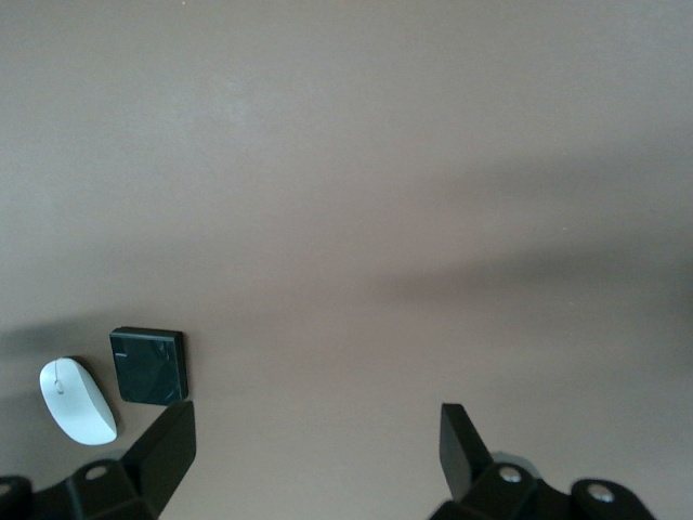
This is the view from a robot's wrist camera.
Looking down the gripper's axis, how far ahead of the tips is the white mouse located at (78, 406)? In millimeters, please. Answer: Roughly 287 mm ahead of the tips.
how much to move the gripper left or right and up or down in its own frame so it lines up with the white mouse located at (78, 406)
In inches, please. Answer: It's 11.3 in to the left and 5.3 in down in the gripper's frame.
